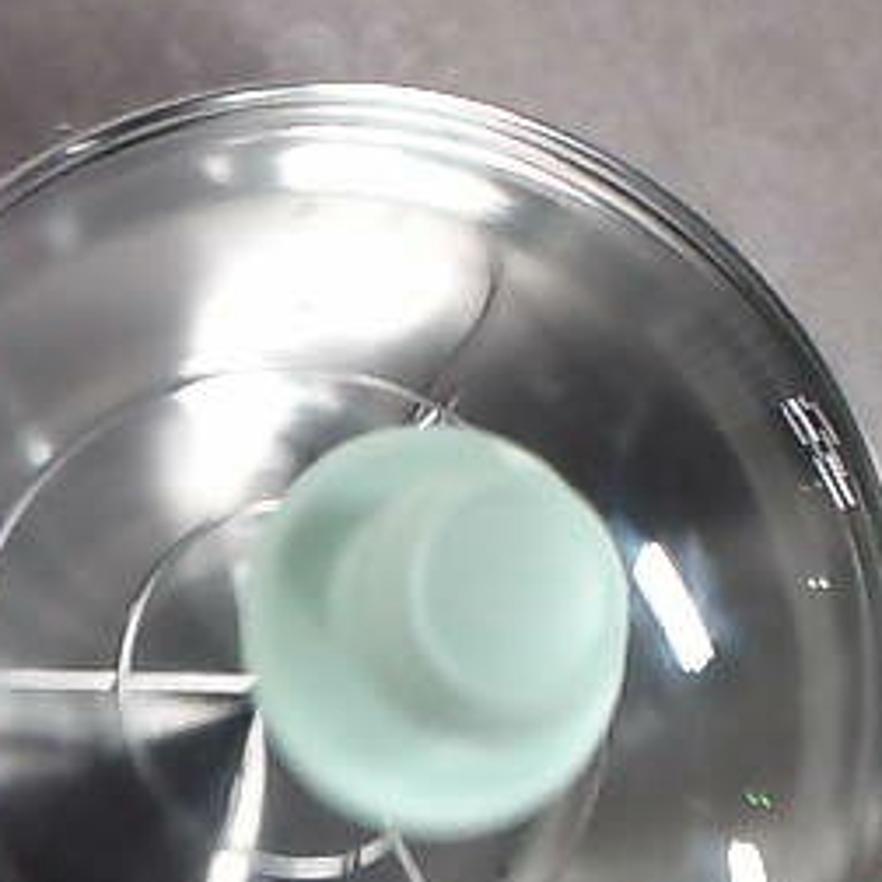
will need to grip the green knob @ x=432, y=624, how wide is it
4.4 centimeters
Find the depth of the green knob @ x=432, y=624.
16.8 centimeters
